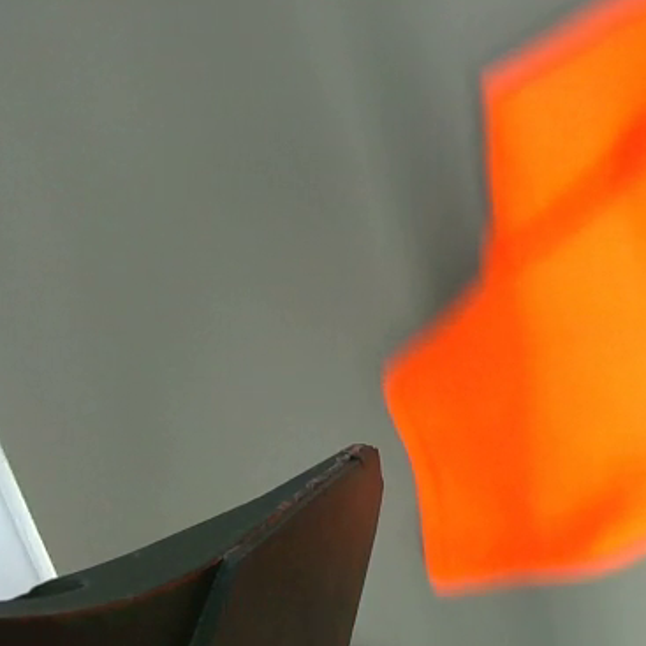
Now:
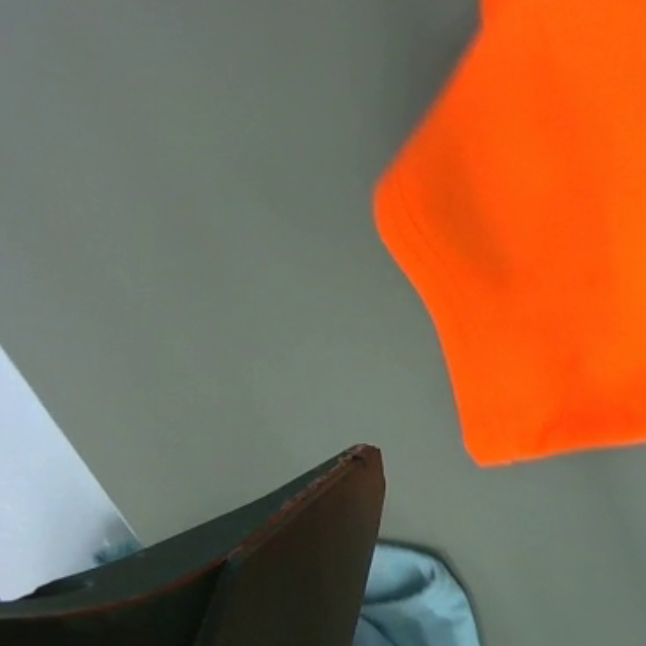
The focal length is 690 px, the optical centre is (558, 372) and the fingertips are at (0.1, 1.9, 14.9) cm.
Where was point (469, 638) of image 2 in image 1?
out of view
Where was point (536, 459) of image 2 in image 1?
[484, 584]
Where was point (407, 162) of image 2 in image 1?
[429, 350]
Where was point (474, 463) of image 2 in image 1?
[430, 586]
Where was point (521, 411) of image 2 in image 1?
[478, 540]
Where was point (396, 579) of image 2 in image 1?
out of view
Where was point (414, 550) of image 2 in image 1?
out of view
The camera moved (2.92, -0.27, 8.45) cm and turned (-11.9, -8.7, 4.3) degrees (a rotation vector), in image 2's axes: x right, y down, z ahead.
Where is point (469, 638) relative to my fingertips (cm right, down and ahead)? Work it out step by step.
Match in image 1: out of view, so can't triangulate
Depth ≈ 31.2 cm
Right of the camera = (x − centre x) × depth / focal length = (469 − 558) × 31.2 / 690 = -4.0 cm
Down from the camera = (y − centre y) × depth / focal length = (638 − 372) × 31.2 / 690 = 12.0 cm
Offset = (right, down, depth) − fingertips = (-4.0, 12.0, 31.2) − (0.1, 1.9, 14.9) = (-4.1, 10.1, 16.3) cm
Would closing now pinch that exact spot? no
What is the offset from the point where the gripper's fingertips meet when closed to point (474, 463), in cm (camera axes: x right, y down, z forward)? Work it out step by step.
Match in image 1: (430, 586)
Lens distortion: small
With the camera's turn undone = (430, 586) rotated by (11.9, 8.7, -4.3) degrees = (550, 439)
Parallax in x = 550 − 474 = 76 px
Pixels from centre = 550 − 558 = -8 px
Depth = (focal length × move right − pixels from centre × move ahead) / parallax = (690 × 2.92 − (-8) × 8.45) / 76 = (2014.8 − (-67.6)) / 76 = 2082.4 / 76 = 27.4 cm
Right of the camera = (x − centre x) × depth / focal length = (474 − 558) × 27.4 / 690 = -3.3 cm
Down from the camera = (y − centre y) × depth / focal length = (463 − 372) × 27.4 / 690 = 3.6 cm
Offset = (right, down, depth) − fingertips = (-3.3, 3.6, 27.4) − (0.1, 1.9, 14.9) = (-3.4, 1.7, 12.5) cm
Would closing now pinch that exact spot? no
